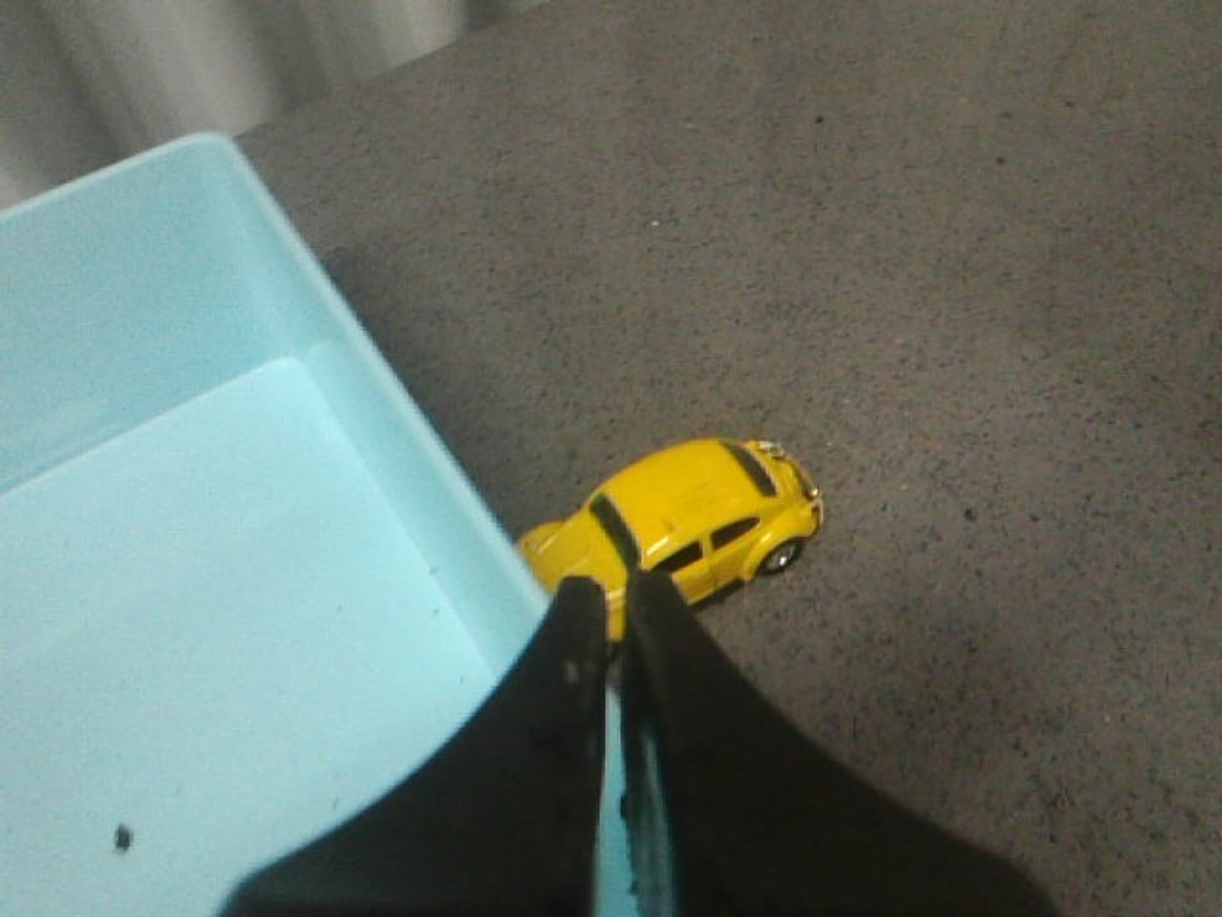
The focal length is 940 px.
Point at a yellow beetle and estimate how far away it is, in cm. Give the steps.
Location: (718, 514)
Edges: (642, 458), (702, 597)
Apparent span = √((702 - 642)² + (597 - 458)²) = 151 px
Real span ≈ 4.8 cm
Distance = focal length × real span / apparent span = 940 × 4.8 / 151 = 29.9 cm
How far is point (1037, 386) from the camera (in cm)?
35.2
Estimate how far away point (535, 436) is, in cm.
35.2
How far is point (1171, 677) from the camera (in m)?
0.280
